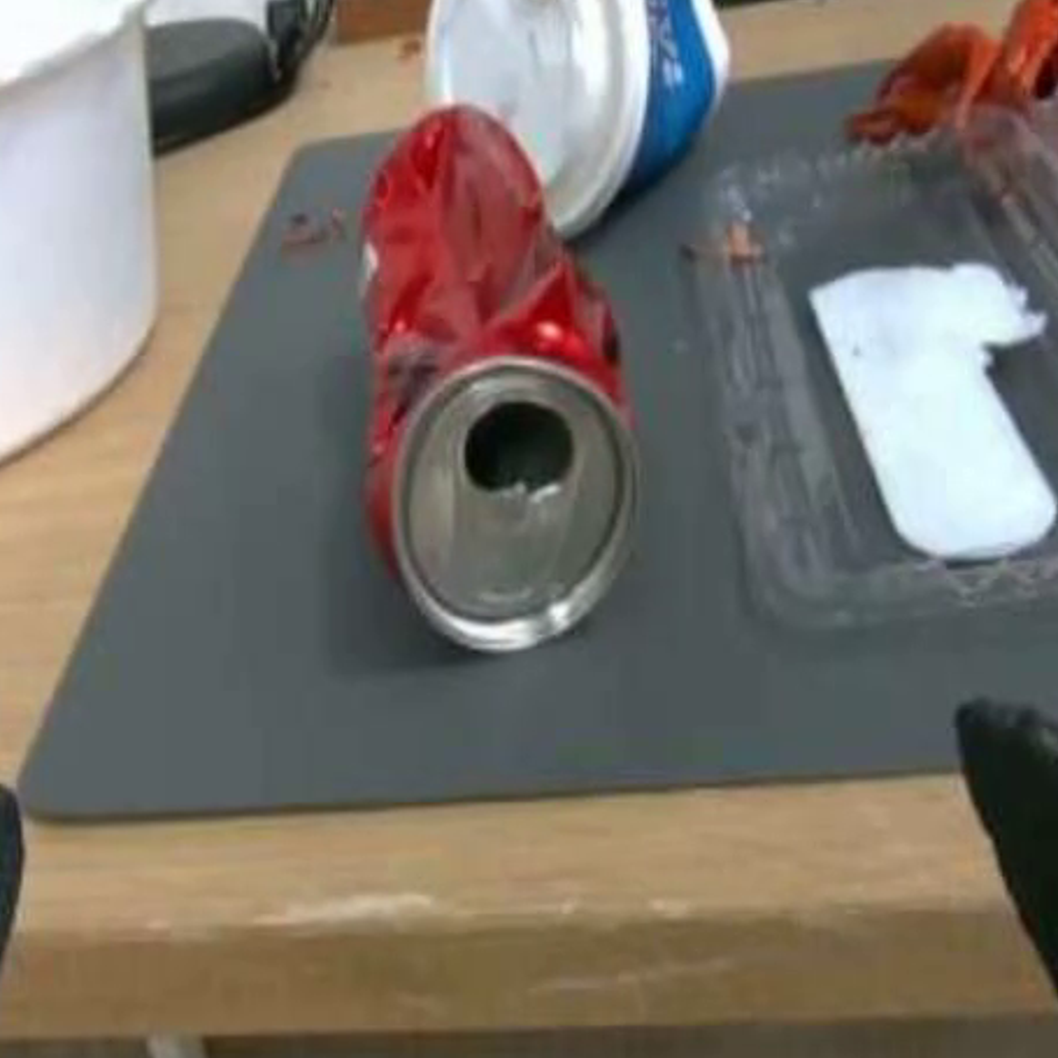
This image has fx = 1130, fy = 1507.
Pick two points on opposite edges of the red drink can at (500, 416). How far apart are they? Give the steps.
Physical span ≈ 12.6 cm
Edge pixels: (498, 124), (502, 649)
Span in the image = √((502 - 498)² + (649 - 124)²) = 525 px
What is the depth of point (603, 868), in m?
0.217
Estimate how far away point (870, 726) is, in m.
0.227
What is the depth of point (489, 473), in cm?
24.8
